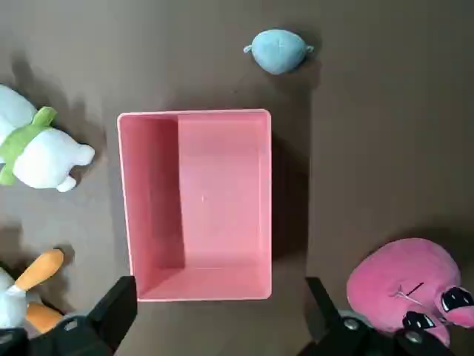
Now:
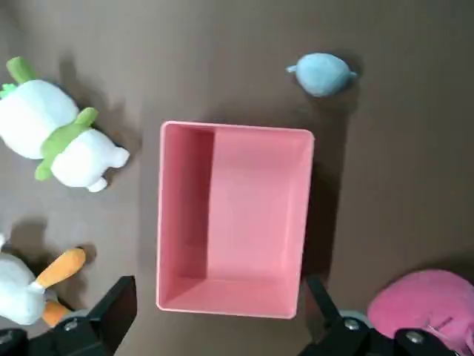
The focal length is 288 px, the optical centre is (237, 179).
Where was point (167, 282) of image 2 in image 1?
[142, 274]
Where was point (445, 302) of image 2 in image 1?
[417, 269]
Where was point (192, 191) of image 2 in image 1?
[161, 182]
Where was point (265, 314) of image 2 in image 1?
[241, 296]
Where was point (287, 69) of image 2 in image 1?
[244, 49]
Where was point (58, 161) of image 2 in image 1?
[18, 164]
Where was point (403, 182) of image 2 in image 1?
[372, 153]
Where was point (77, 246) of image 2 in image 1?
[54, 247]
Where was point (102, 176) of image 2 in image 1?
[69, 174]
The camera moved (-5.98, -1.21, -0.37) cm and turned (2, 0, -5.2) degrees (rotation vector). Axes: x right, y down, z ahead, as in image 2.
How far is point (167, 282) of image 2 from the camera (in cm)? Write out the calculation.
Match in image 1: (142, 274)
Lens distortion: small
Without the rotation = (142, 274) rotated by (-2, 0, 5.2) degrees = (132, 276)
Parallax in x = 132 - 167 = -35 px
Pixels from centre = 132 - 237 = -105 px
Depth = (focal length × move right - pixels from centre × move ahead) / parallax = (288 × (-5.98) - (-105) × (-0.37)) / (-35) = (-1722.24 - 38.85) / (-35) = -1761.09 / (-35) = 50.3 cm
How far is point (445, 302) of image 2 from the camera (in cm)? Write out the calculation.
Match in image 1: (417, 269)
Lens distortion: small
Without the rotation = (417, 269) rotated by (-2, 0, 5.2) degrees = (410, 296)
Parallax in x = 410 - 445 = -35 px
Pixels from centre = 410 - 237 = 173 px
Depth = (focal length × move right - pixels from centre × move ahead) / parallax = (288 × (-5.98) - 173 × (-0.37)) / (-35) = (-1722.24 - (-64.01)) / (-35) = -1658.23 / (-35) = 47.4 cm
